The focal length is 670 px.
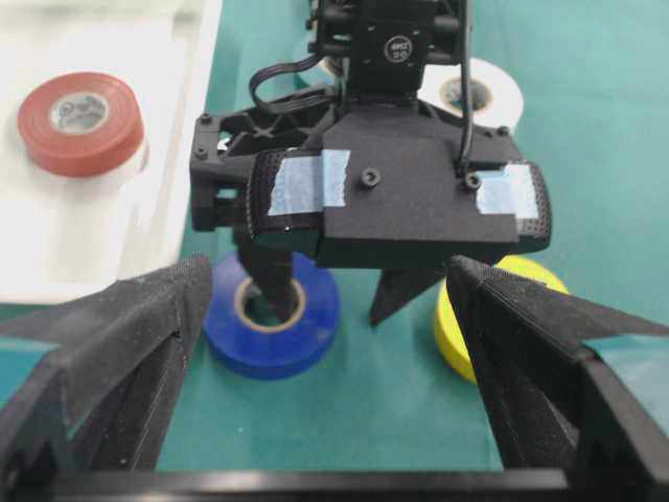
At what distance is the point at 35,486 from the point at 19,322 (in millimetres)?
33

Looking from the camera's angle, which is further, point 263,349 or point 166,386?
point 263,349

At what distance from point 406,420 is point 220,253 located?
143 mm

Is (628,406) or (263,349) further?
(263,349)

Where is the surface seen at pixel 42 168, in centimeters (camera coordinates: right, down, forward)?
(-17.7, -4.9, 41.6)

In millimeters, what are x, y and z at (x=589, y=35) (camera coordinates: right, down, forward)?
(206, -165, 516)

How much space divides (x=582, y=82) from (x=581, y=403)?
44.0cm

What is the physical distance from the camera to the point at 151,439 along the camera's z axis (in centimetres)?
12.8

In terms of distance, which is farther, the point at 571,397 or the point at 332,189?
the point at 332,189

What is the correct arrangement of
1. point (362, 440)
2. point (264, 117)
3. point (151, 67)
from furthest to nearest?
point (151, 67), point (362, 440), point (264, 117)

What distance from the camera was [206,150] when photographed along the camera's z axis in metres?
0.255

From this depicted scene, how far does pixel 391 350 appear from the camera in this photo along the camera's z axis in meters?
0.363

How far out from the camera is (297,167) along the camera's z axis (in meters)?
0.221

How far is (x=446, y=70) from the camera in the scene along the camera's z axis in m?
0.458

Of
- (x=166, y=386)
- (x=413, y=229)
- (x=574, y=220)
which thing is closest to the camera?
(x=166, y=386)

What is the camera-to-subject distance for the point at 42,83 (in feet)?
1.503

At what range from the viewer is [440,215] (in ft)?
0.699

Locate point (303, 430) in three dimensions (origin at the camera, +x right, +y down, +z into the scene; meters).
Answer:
(-0.010, 0.093, 0.337)

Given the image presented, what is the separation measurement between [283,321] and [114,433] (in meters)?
0.223

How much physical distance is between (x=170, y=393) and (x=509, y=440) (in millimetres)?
69

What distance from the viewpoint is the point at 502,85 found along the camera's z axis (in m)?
0.453

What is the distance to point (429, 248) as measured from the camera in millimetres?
214

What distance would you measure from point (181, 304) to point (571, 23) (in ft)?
1.580
